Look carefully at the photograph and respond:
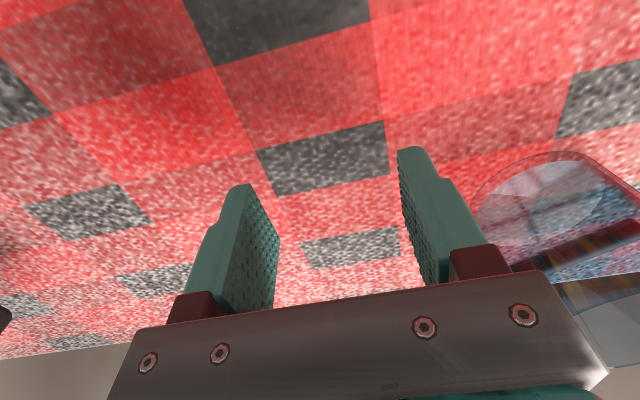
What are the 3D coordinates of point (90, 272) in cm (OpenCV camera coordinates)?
(-19.2, 6.1, 25.0)

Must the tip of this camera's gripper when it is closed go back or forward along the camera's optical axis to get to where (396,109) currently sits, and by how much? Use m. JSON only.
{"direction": "forward", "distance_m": 0.025}

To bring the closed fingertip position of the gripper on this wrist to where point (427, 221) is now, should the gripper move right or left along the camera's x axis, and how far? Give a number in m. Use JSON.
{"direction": "right", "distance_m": 0.026}

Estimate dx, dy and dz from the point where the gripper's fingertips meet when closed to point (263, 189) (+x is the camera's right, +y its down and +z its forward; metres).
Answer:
(-0.041, -0.007, 0.060)

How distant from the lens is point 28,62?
0.454 ft

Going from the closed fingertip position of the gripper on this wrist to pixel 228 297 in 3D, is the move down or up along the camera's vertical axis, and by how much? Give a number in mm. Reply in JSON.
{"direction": "down", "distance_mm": 29}

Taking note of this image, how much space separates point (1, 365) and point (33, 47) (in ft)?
3.150

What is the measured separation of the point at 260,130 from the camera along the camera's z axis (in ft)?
0.536

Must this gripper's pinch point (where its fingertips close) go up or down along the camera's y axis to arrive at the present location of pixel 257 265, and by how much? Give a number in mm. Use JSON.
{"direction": "down", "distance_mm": 25}

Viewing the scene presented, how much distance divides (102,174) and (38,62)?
65mm

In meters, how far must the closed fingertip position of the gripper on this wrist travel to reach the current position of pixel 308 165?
0.054

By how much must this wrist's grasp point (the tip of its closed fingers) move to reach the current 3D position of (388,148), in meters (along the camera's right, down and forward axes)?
(0.035, -0.030, 0.041)

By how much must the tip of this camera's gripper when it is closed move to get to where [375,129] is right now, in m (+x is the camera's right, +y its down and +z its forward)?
(0.026, -0.039, 0.033)

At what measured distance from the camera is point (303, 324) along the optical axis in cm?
6.5

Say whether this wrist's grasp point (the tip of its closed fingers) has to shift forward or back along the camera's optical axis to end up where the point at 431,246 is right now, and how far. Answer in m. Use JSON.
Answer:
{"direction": "back", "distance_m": 0.050}

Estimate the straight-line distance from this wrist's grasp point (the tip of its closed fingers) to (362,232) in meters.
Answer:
0.096

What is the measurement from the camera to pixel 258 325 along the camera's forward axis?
0.220 feet

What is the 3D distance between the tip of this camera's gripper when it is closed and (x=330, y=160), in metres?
0.052

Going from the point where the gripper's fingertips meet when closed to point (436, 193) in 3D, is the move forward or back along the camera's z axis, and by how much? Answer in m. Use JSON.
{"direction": "back", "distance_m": 0.040}

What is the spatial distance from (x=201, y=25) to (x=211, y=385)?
0.445ft
